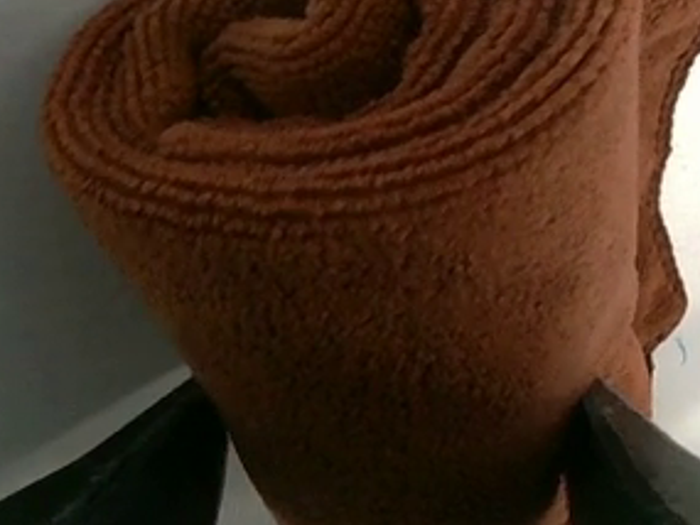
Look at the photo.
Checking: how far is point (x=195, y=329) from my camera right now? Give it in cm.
10.4 cm

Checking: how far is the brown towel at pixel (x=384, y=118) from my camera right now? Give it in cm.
9.1 cm

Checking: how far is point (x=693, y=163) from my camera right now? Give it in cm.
24.8 cm

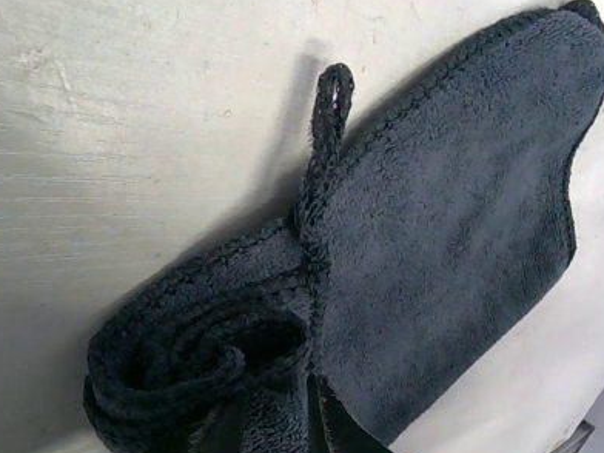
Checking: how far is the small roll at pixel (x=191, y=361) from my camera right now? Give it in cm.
13.1 cm

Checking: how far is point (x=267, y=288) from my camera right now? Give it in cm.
14.1 cm

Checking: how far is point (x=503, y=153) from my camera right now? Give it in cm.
18.6 cm

